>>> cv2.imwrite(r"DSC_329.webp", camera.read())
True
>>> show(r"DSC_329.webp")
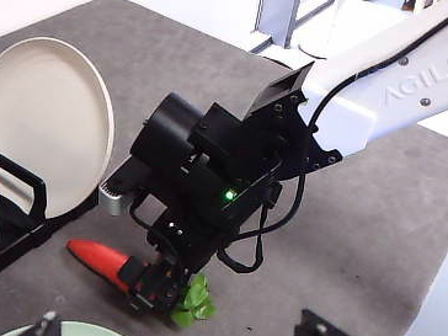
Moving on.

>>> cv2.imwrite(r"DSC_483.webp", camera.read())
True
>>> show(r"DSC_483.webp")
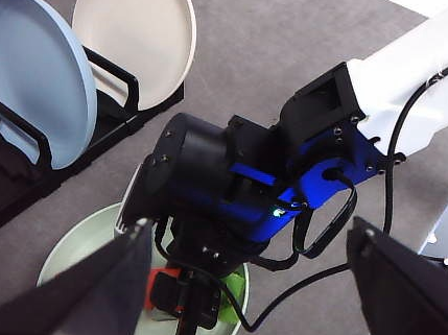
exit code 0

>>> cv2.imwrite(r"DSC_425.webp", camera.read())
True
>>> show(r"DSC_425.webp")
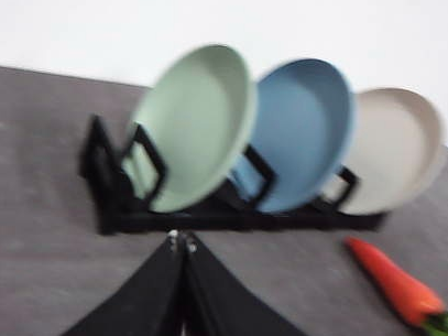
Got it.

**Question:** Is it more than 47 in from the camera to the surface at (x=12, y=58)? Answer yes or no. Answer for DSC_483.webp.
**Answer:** No

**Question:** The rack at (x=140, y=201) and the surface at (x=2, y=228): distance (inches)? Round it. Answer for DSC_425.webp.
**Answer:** I get 6 in.

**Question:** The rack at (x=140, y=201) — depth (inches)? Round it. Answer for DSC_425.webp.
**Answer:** The camera is 21 in from the rack at (x=140, y=201).

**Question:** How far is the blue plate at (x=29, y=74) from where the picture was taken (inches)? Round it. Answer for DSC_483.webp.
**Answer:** The depth is 23 in.

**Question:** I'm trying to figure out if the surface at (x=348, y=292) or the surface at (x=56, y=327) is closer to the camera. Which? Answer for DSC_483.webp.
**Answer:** The surface at (x=56, y=327), by the look of it.

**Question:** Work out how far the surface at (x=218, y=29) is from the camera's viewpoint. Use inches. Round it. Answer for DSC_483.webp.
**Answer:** The surface at (x=218, y=29) sits about 32 in away.

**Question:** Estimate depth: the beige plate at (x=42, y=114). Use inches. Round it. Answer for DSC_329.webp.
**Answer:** Approximately 26 in.

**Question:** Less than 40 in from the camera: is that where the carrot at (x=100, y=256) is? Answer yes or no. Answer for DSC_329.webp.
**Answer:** Yes

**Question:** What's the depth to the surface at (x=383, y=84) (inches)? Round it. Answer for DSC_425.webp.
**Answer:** About 47 in from the camera.

